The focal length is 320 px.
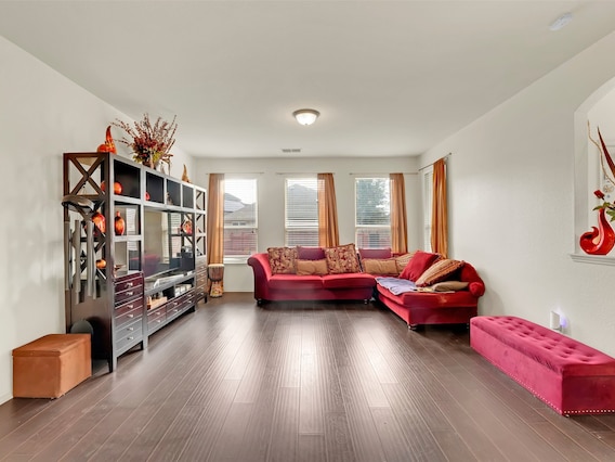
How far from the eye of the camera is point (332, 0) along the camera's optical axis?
1.99 m

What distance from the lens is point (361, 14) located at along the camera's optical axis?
6.96 feet

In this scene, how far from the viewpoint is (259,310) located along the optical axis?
5.06 meters

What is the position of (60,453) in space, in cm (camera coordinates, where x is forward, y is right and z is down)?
(178, -138, 124)

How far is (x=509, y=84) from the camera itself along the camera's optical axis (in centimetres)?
321

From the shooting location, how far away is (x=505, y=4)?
2.05m

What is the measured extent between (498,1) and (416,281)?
3.74 m

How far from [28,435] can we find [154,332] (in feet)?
6.37

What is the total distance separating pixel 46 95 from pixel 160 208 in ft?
5.36

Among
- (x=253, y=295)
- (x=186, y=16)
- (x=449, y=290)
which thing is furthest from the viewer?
(x=253, y=295)

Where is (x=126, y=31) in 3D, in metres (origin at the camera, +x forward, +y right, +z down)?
(2.28, -1.29, -1.41)

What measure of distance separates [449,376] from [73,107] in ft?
13.8

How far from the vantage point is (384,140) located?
17.4 feet

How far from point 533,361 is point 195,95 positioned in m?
3.88

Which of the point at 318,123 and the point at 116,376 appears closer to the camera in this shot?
the point at 116,376

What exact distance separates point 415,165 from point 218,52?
4.92 metres

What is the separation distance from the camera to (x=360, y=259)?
614 centimetres

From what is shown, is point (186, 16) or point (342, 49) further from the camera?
point (342, 49)

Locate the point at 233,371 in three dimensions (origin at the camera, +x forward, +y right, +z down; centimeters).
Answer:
(284, -65, 124)

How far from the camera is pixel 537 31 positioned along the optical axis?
7.69ft

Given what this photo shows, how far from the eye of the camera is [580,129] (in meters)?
2.72

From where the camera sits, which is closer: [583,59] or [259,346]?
[583,59]

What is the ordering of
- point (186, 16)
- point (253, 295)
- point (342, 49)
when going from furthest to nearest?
point (253, 295) > point (342, 49) > point (186, 16)
